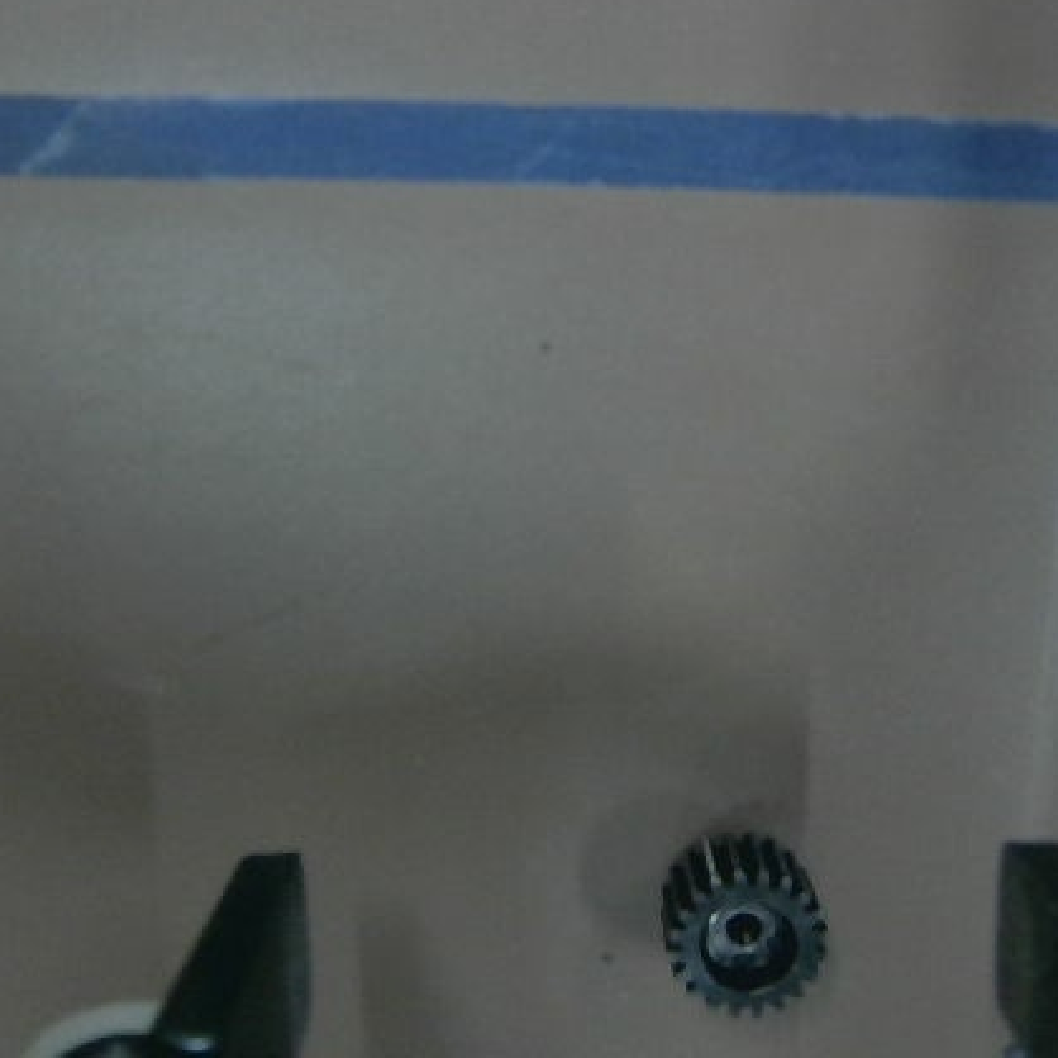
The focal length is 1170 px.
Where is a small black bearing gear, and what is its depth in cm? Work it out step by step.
Location: (745, 932)
Opposite edges: (713, 839), (768, 1005)
Size in the image = √((768 − 713)² + (1005 − 839)²) = 175 px
Actual size ≈ 2.3 cm
Distance = focal length × actual size / size in the image = 1170 × 2.3 / 175 = 15.4 cm
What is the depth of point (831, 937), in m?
0.17
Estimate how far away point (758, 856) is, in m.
0.16
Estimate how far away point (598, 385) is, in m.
0.16
